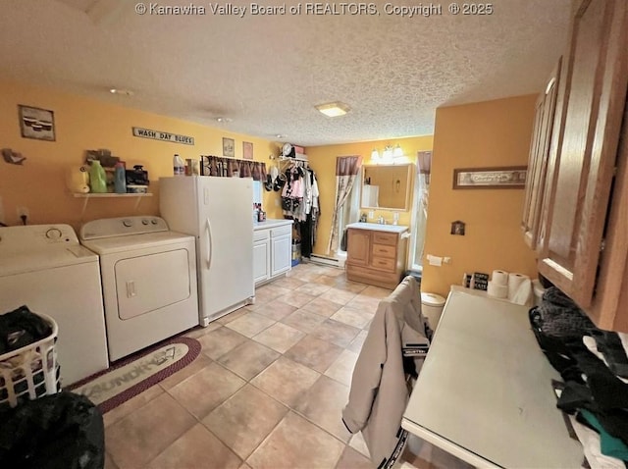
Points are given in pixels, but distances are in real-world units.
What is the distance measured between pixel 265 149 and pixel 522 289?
12.7 ft

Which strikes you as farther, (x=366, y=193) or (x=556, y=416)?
(x=366, y=193)

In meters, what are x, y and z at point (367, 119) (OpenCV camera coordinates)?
(0.60, -1.30, 2.95)

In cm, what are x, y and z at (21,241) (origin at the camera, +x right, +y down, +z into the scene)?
(-230, 6, 205)

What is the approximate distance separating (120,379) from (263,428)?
1240 mm

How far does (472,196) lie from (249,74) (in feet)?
6.92

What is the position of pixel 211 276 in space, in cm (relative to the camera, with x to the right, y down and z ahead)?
(-110, 45, 281)

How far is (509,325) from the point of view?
4.90 feet

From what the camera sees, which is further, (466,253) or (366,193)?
(366,193)

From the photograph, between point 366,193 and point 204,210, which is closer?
point 204,210

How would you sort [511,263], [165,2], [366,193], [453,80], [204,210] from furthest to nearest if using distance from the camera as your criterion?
[366,193] > [204,210] > [511,263] > [453,80] > [165,2]

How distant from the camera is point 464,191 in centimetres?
239

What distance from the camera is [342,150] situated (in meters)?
4.63

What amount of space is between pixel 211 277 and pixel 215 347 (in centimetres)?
73

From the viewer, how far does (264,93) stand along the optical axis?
7.31 ft

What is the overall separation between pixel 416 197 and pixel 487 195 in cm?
181

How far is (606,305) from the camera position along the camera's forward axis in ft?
1.72

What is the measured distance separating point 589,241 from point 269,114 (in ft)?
9.29

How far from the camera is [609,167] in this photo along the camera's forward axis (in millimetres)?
533

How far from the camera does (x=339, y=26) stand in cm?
130

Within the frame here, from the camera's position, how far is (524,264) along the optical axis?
2203 mm

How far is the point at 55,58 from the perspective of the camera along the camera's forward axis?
5.49 feet

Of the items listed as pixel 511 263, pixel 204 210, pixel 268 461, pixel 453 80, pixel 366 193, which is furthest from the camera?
pixel 366 193
